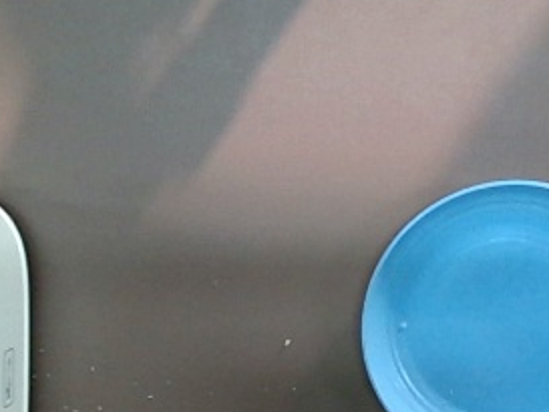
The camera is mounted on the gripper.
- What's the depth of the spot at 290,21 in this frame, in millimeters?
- Roughly 517 mm.
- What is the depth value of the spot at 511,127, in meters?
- Roughly 0.506 m.
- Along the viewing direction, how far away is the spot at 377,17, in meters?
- Roughly 0.510 m.
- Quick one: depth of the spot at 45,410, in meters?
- Roughly 0.559 m.
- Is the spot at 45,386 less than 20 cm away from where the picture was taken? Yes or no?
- No.
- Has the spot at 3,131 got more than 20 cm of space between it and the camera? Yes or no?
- Yes.
